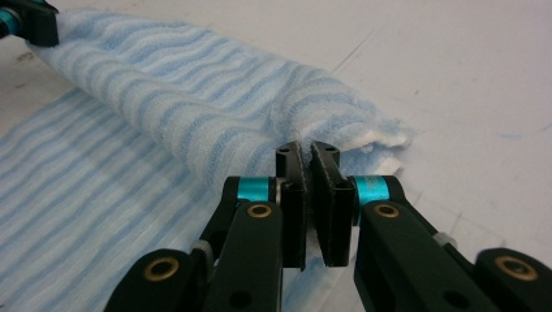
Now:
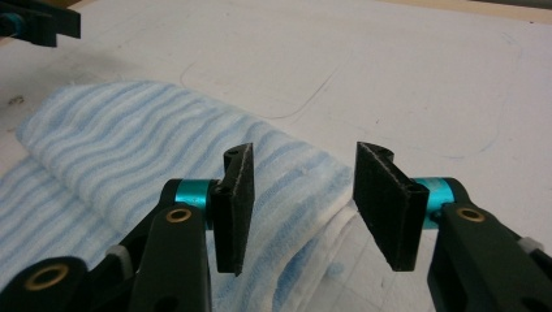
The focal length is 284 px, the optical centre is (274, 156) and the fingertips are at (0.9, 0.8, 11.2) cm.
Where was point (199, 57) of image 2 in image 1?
[219, 18]
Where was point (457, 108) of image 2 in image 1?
[513, 81]
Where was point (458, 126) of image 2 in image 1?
[514, 101]
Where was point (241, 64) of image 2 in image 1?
[263, 26]
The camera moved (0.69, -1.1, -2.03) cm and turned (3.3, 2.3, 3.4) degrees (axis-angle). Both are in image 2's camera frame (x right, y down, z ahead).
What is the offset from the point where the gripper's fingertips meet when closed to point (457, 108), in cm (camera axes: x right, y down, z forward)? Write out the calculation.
Match in image 1: (513, 81)
Lens distortion: small
Corrected for the turn = (513, 81) rotated by (-3.3, -2.3, -3.4) degrees = (487, 87)
Disparity in x = 487 - 457 = 30 px
Pixels from centre = 487 - 274 = 213 px
Depth = (focal length · move right - pixels from centre · move ahead) / disparity = (284 · 0.69 - 213 · (-2.03)) / 30 = (195.96 - (-432.39)) / 30 = 628.35 / 30 = 20.9 cm
Right of the camera = (x - centre x) · depth / focal length = (457 - 274) · 20.9 / 284 = 13.5 cm
Down from the camera = (y - centre y) · depth / focal length = (108 - 156) · 20.9 / 284 = -3.5 cm
From the fingertips = (right, down, depth) - fingertips = (13.5, -3.5, 20.9) - (0.9, 0.8, 11.2) = (12.6, -4.3, 9.7) cm
Between the fingers? no
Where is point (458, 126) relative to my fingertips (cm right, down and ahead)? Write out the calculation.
Match in image 1: (514, 101)
Lens distortion: small
Corrected for the turn = (514, 101) rotated by (-3.3, -2.3, -3.4) degrees = (490, 106)
Disparity in x = 490 - 458 = 32 px
Pixels from centre = 490 - 274 = 216 px
Depth = (focal length · move right - pixels from centre · move ahead) / disparity = (284 · 0.69 - 216 · (-2.03)) / 32 = (195.96 - (-438.48)) / 32 = 634.44 / 32 = 19.8 cm
Right of the camera ≈ 13.0 cm
Down from the camera ≈ -2.1 cm
From the fingertips = (right, down, depth) - fingertips = (13.0, -2.1, 19.8) - (0.9, 0.8, 11.2) = (12.1, -2.9, 8.6) cm
Between the fingers? no
